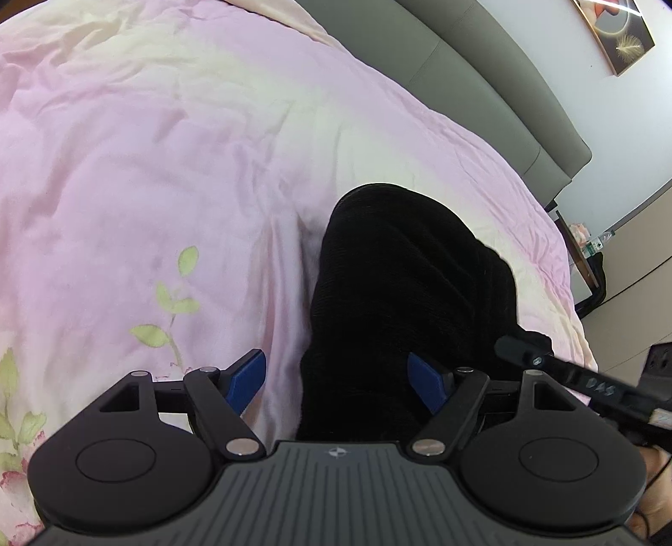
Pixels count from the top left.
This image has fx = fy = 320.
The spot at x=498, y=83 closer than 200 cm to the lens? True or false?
True
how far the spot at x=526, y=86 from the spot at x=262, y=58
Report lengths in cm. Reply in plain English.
A straight line from the spot at x=526, y=86 to the spot at x=262, y=58 would be 106.9 cm long.
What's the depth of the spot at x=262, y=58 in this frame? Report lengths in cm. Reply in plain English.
In this image, the depth of the spot at x=262, y=58 is roughly 41.3 cm.
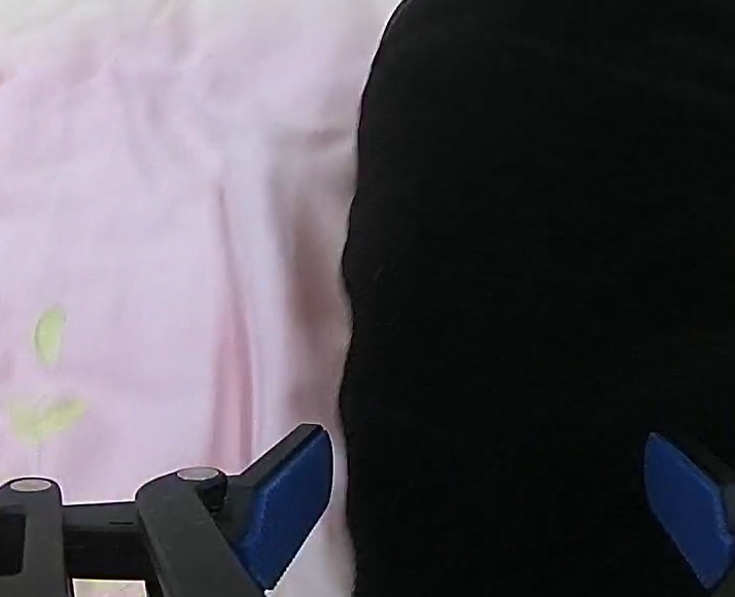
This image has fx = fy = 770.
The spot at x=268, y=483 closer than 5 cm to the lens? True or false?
False
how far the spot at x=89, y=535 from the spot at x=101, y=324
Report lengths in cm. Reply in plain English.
A straight line from the spot at x=89, y=535 to the spot at x=101, y=324 would be 17.9 cm long.
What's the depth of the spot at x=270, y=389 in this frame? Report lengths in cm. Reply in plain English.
In this image, the depth of the spot at x=270, y=389 is roughly 24.1 cm.
